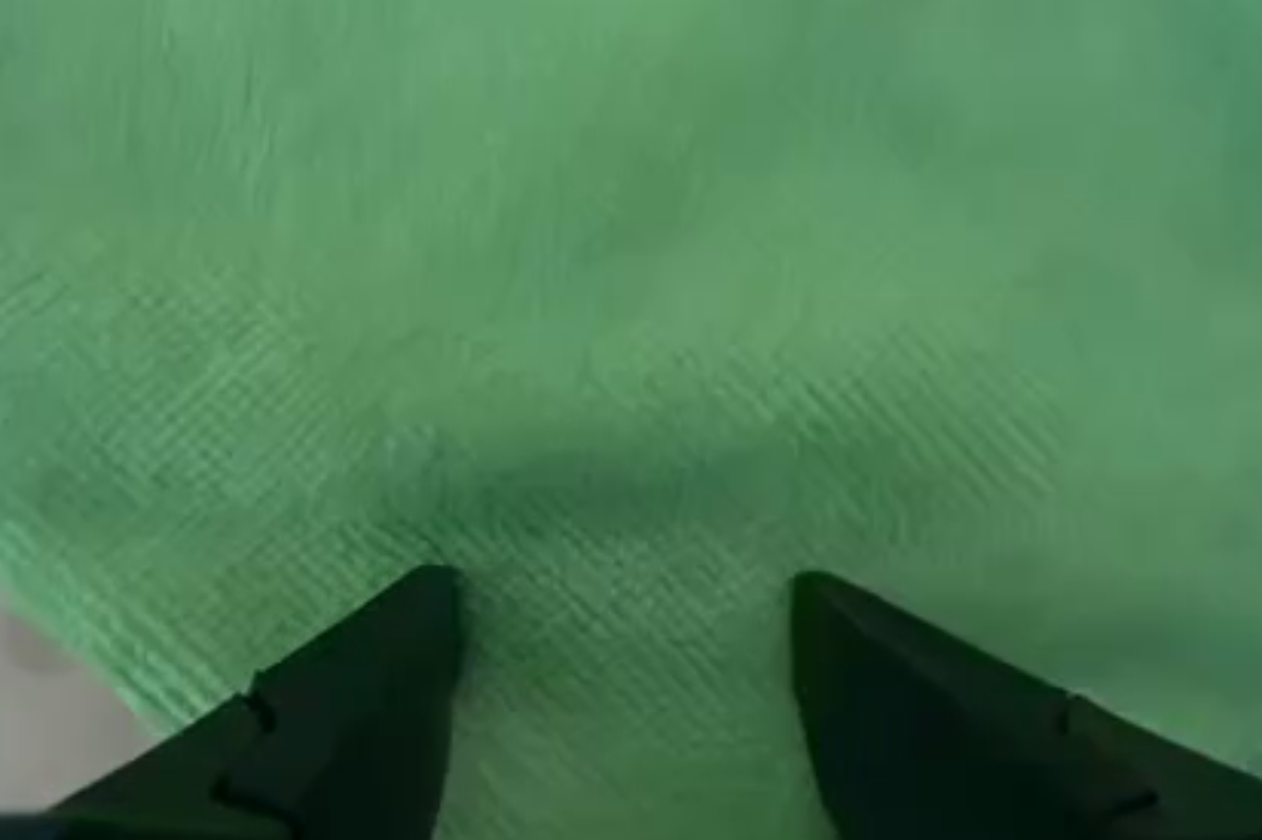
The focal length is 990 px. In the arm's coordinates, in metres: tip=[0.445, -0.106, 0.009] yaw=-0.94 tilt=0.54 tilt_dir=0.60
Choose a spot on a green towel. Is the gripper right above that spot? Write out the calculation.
Green towel: at (637, 245)
Where the gripper would land: (625, 613)
Error right in the image ~ 0.001 m
Error up in the image ~ 0.040 m
Image right, in the arm's axes = (cos(yaw), sin(yaw)) = (cos(-0.94), sin(-0.94)) = (0.590, -0.808)
Image up, in the arm's axes = (-sin(yaw), cos(yaw)) = (0.808, 0.590)
Move = error right * image right + error up * image up = 0.001 * (0.590, -0.808) + 0.040 * (0.808, 0.590) = (0.033, 0.023) m
Goal = tip + move = (0.445, -0.106) + (0.033, 0.023) = (0.478, -0.083) m
Length of the move = sqrt(0.033**2 + 0.023**2) = 0.040 m
Lined up (within 0.02 m)? 0.040 >= 0.02, so no
